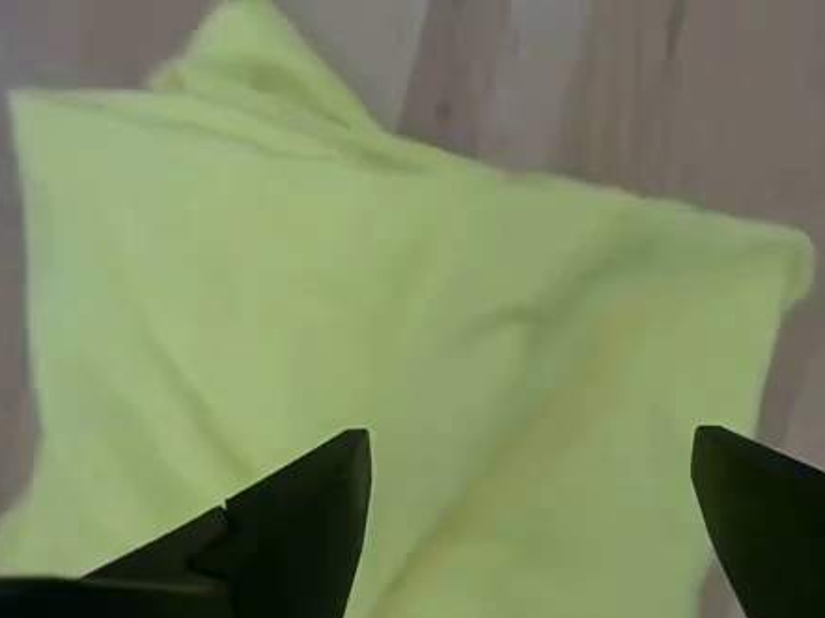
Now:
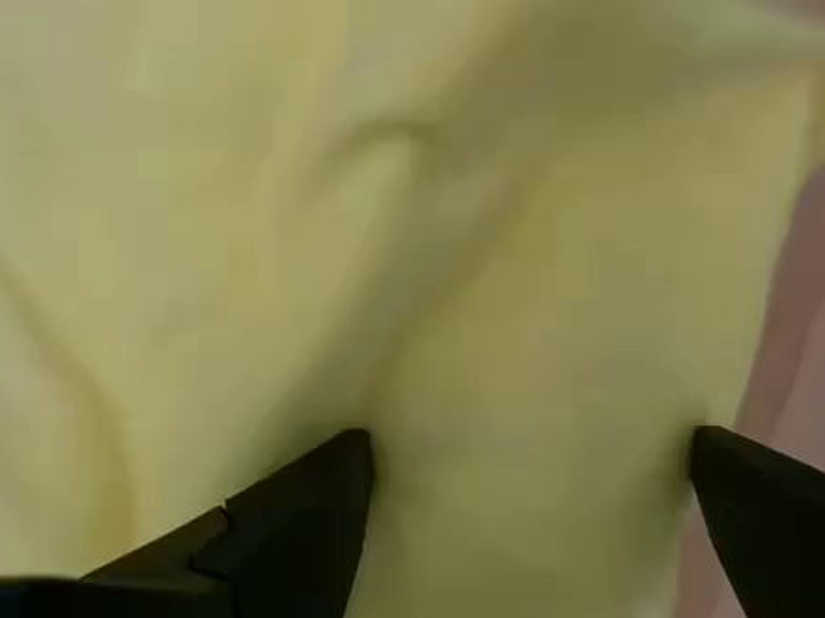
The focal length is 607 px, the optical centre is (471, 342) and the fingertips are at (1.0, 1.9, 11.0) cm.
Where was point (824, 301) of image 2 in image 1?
[798, 402]
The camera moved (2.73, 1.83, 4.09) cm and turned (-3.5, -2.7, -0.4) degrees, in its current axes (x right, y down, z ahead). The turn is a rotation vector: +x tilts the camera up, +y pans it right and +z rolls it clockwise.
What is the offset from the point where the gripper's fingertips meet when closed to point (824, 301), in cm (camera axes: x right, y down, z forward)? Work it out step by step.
In image 1: (798, 402)
Lens distortion: small
Without the rotation = (798, 402) rotated by (3.5, 2.7, 0.4) degrees = (834, 368)
Shift in y = 368 - 301 = 67 px
Pixels from centre = 368 - 342 = 26 px
Depth = (focal length * move down - pixels from centre * move ahead) / shift = (607 * 1.83 - 26 * 4.09) / 67 = (1110.81 - 106.34) / 67 = 1004.47 / 67 = 15.0 cm
Right of the camera = (x - centre x) * depth / focal length = (824 - 471) * 15.0 / 607 = 8.7 cm
Down from the camera = (y - centre y) * depth / focal length = (301 - 342) * 15.0 / 607 = -1.0 cm
From the fingertips = (right, down, depth) - fingertips = (8.7, -1.0, 15.0) - (1.0, 1.9, 11.0) = (7.7, -2.9, 4.0) cm
Would the fingertips close on that exact spot? no
